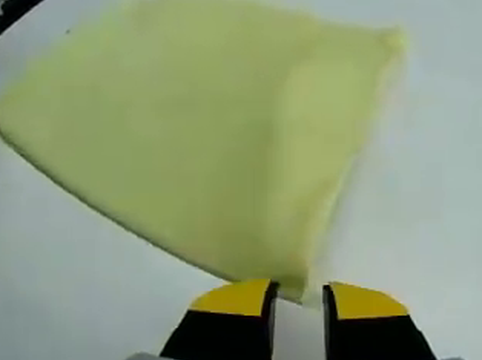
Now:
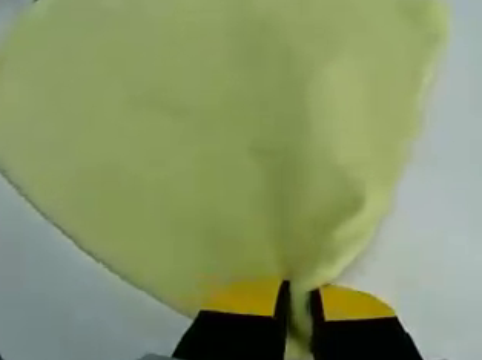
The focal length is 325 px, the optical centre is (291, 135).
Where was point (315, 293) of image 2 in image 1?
on the gripper
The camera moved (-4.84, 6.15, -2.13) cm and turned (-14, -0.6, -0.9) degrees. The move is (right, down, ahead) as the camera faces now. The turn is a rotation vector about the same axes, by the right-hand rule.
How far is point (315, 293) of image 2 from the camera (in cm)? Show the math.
Match in image 1: it moves with the camera, so can't triangulate
Depth by eye ≈ 9.8 cm
